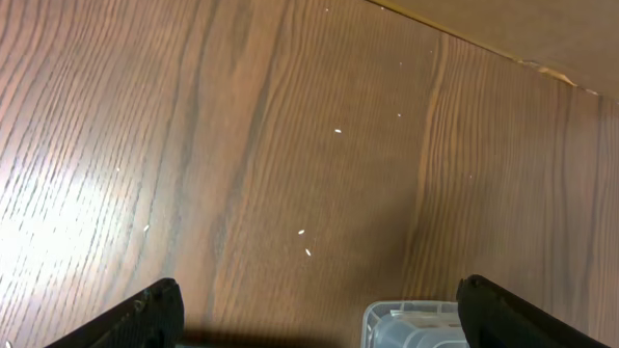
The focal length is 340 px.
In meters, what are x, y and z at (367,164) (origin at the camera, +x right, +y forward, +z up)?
(0.062, 0.363, 0.010)

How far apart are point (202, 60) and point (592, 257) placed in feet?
1.769

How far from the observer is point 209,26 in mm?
337

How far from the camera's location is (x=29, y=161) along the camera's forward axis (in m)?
0.285

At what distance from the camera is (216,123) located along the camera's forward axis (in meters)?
0.328

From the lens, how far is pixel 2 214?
0.276 m

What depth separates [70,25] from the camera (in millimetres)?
306

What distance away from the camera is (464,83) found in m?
0.409

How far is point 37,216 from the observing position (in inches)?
11.08

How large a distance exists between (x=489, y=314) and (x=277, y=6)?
0.359 m

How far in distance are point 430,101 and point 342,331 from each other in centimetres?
27.3

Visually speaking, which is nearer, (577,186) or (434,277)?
(434,277)

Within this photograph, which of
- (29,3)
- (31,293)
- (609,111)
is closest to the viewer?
(31,293)

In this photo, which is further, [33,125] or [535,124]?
[535,124]

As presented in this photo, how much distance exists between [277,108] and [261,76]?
0.037 meters

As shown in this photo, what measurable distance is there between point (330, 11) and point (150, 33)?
18.8 cm

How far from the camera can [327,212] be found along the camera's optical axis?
345 mm

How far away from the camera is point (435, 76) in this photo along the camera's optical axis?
39.9cm

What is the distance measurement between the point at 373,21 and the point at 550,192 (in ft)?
1.033

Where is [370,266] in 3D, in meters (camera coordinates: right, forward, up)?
(0.063, 0.350, -0.096)

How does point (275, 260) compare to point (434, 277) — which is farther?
point (434, 277)

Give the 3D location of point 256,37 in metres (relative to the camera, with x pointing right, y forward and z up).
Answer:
(-0.055, 0.349, 0.140)

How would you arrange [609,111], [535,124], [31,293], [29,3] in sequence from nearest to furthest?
1. [31,293]
2. [29,3]
3. [535,124]
4. [609,111]
